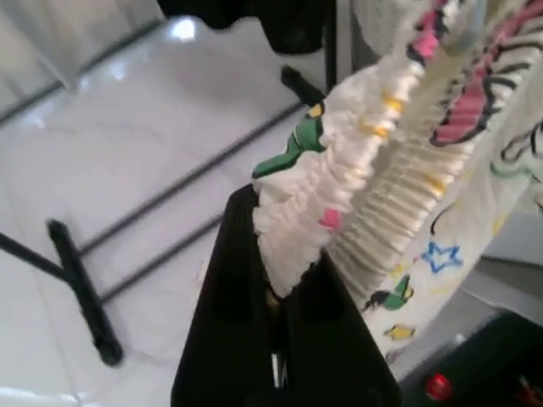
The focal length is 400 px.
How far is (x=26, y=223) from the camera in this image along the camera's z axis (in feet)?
3.197

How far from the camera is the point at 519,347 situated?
477mm

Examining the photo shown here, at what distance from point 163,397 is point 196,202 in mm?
425

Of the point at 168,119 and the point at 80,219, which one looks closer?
the point at 80,219

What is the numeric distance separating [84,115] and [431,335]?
107.4 cm

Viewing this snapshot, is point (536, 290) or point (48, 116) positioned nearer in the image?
point (536, 290)

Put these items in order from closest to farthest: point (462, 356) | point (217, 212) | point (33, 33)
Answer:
point (462, 356) → point (217, 212) → point (33, 33)

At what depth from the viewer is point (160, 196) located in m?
0.951

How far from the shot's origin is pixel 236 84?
1105mm

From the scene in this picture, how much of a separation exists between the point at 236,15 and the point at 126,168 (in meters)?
0.526

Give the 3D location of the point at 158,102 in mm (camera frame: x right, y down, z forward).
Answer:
(-327, -294, 1121)

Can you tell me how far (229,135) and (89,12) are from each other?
0.605 meters

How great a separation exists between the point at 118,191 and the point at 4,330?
1.357 ft

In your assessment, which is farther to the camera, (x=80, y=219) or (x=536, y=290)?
(x=80, y=219)

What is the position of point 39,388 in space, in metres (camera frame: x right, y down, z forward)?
(-0.475, 0.380, 0.757)

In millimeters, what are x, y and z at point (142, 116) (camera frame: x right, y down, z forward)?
(-368, -248, 1100)

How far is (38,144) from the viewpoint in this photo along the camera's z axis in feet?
3.645

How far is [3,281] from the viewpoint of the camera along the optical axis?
89.6cm

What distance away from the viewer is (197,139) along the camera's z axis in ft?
3.372

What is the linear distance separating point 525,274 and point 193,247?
596 millimetres

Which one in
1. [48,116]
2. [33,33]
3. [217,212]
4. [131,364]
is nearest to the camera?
[131,364]

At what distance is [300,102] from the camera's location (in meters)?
1.034

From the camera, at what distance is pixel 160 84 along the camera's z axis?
1.154 metres
